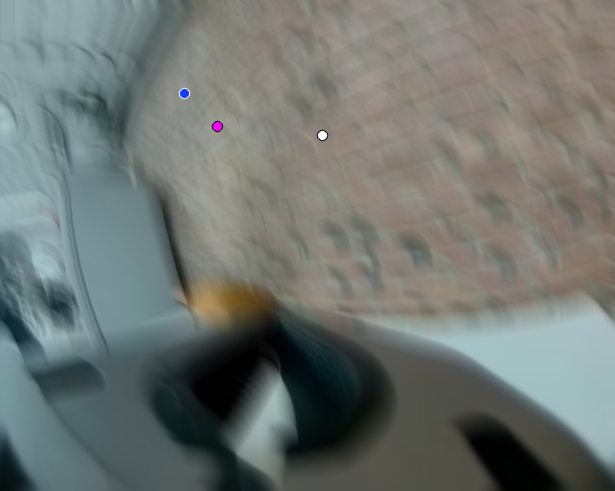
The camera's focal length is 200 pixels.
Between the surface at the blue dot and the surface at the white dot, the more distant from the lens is the surface at the blue dot.
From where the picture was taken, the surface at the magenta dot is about 615 millimetres away.
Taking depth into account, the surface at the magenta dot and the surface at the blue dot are 365 millimetres apart.
